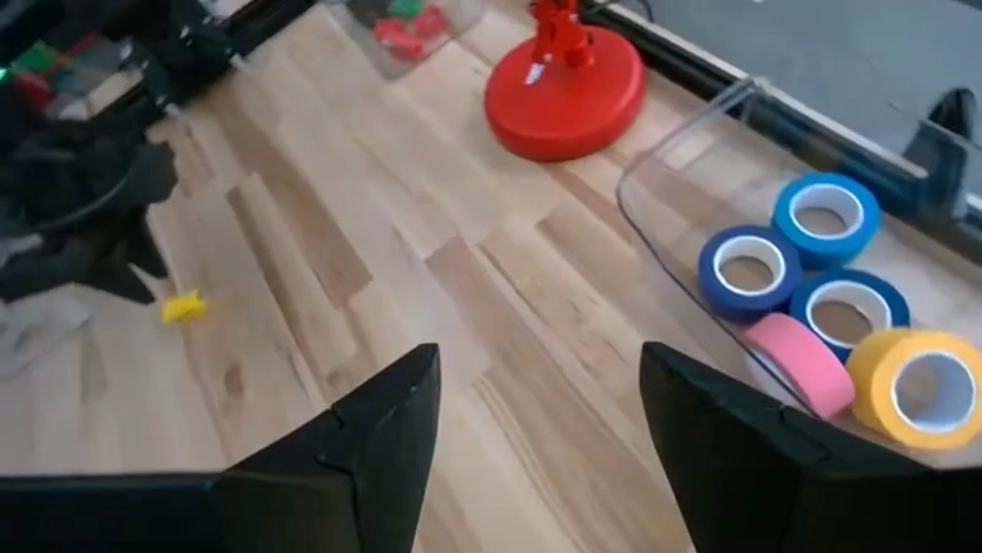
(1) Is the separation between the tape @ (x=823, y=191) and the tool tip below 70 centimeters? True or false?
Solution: true
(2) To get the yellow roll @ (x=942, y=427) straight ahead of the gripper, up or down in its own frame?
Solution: down
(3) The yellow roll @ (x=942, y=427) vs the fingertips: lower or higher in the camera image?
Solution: lower
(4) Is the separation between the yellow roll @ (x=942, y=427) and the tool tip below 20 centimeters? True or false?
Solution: false
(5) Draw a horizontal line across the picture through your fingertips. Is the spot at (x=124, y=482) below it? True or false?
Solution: true
